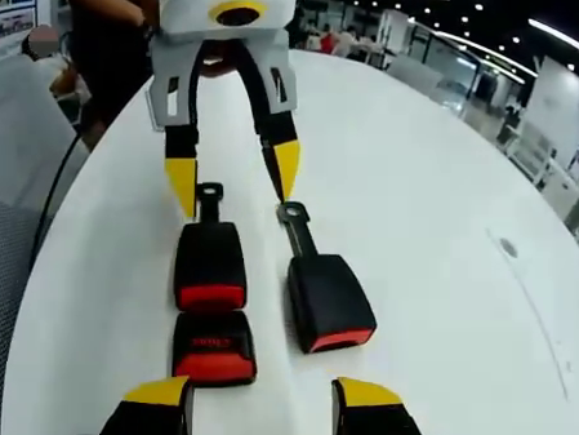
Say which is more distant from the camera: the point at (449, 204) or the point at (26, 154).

point at (449, 204)

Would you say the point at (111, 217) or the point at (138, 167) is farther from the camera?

point at (138, 167)

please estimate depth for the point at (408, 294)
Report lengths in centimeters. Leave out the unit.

23.4

